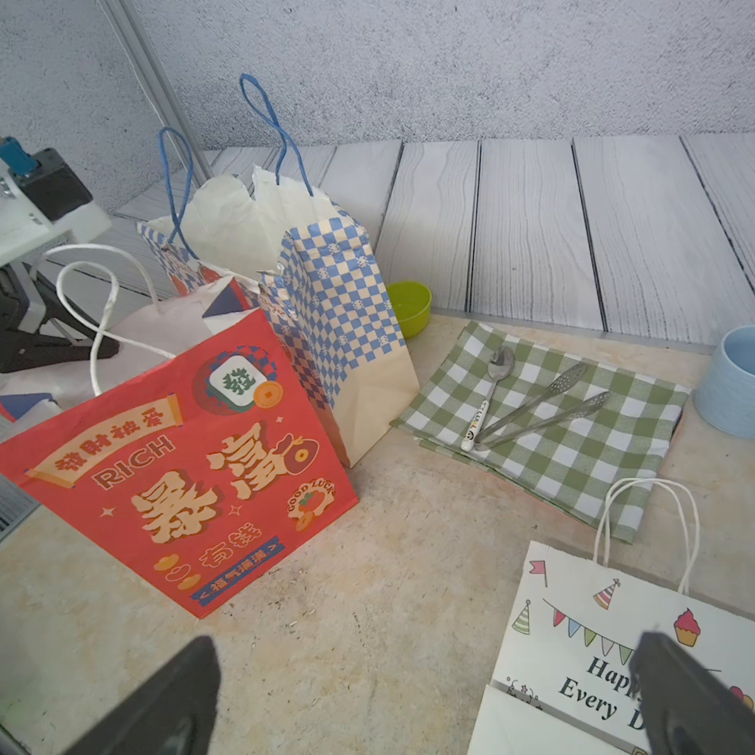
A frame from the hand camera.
Question: How far off are the gripper fingertips from the green checked cloth at (562, 462) (centimetres)? Format: JSON
Answer: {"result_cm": 42.0}

Question: The red bag at (194, 470): how far in front of the fingers, along the direction the hand points (centimetres)? Format: JSON
Answer: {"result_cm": 23.1}

Question: side-to-side offset of the red bag at (194, 470) from fingertips
[centimetres] Format: JSON Use signs: + is right.
Answer: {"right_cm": -20.4}

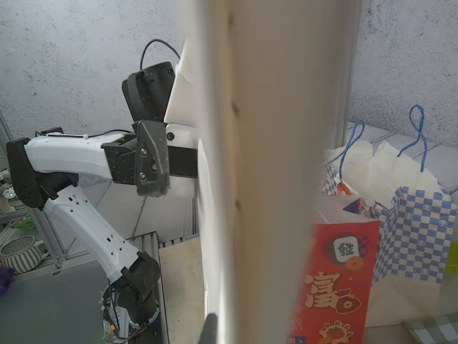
Question: How far off are the gripper fingertips from the red bag at (334, 296) (centimetres)? Format: JSON
Answer: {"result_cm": 38.7}

